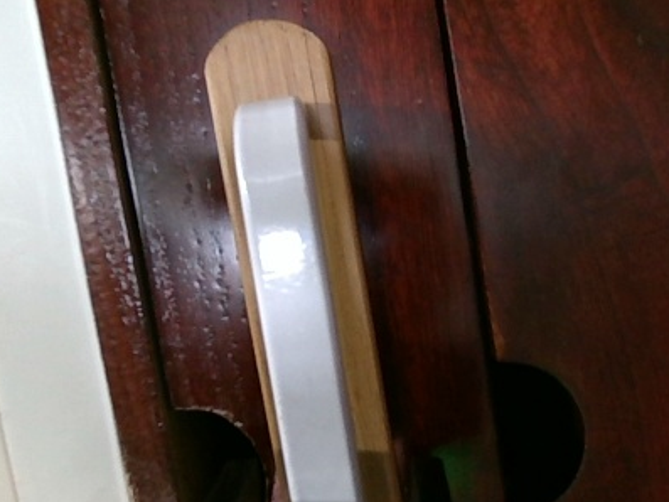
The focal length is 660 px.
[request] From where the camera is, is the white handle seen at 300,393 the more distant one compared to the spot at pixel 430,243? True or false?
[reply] False.
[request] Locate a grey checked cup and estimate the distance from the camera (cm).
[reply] There isn't a grey checked cup in this view.
